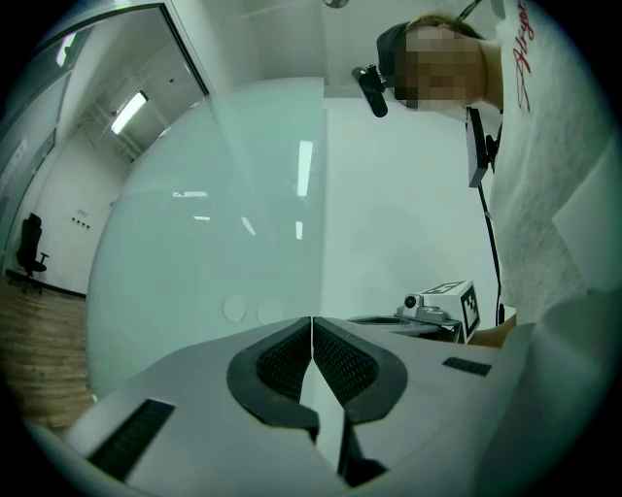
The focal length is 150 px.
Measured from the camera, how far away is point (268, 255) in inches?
18.74

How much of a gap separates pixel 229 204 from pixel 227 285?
1.005 ft

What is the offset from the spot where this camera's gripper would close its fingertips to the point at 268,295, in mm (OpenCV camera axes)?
(-141, 101, 332)

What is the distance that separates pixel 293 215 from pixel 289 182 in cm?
15.7

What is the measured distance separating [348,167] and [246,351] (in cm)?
65.3

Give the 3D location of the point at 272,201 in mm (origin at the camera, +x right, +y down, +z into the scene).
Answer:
(-145, -173, 532)

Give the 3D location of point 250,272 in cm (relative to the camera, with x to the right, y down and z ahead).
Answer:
(-19.8, 8.3, 45.6)

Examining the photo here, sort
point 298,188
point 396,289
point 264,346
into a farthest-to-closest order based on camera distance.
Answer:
point 298,188 → point 396,289 → point 264,346

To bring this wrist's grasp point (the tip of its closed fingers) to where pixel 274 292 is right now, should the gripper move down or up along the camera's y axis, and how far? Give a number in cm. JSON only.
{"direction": "down", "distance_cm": 9.1}

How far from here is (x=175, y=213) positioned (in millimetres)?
459

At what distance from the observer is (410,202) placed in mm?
483

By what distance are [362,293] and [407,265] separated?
0.180 meters

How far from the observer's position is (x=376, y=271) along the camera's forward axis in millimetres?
419

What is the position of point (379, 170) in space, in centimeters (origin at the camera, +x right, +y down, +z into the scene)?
(28.4, -31.9, 53.6)

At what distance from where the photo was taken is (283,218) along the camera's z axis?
0.516 metres

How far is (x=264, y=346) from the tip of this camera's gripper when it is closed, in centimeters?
5.3

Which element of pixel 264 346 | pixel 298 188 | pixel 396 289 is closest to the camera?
pixel 264 346

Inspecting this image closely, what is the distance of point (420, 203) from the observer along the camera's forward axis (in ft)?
1.575

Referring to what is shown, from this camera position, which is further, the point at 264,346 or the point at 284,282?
the point at 284,282

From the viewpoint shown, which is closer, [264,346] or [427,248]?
[264,346]

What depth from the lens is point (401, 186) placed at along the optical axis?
19.88 inches

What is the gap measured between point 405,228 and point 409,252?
0.087 m

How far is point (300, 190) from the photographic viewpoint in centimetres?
54.8

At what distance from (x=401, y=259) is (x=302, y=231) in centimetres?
34.1

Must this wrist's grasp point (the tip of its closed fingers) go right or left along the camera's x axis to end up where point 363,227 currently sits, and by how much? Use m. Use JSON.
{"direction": "right", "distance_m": 0.167}

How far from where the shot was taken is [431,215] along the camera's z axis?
0.463 meters
